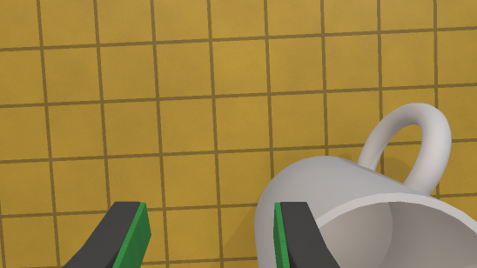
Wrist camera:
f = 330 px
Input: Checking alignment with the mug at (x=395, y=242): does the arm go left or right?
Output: right
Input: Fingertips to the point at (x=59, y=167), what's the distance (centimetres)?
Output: about 14.4 centimetres
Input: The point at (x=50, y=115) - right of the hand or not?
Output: nope
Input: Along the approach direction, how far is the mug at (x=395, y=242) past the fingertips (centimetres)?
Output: about 6.8 centimetres
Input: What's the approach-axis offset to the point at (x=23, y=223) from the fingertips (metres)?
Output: about 0.077 metres
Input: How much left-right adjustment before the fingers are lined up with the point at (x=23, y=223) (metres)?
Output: left: 0.126 metres
